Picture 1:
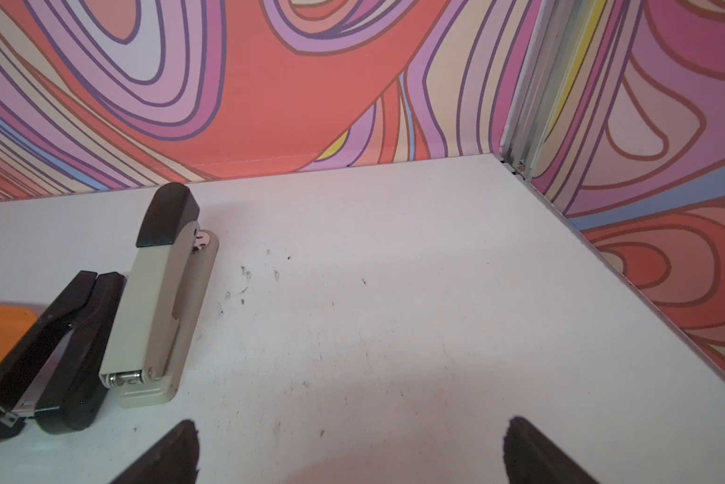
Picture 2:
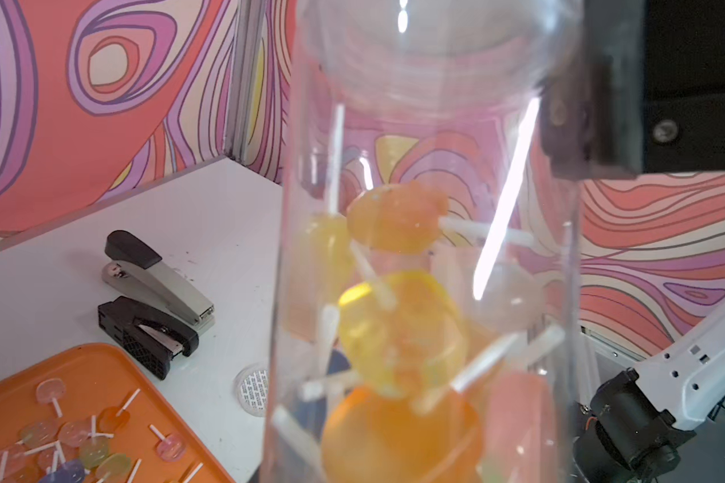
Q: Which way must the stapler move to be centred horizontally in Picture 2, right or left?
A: Right
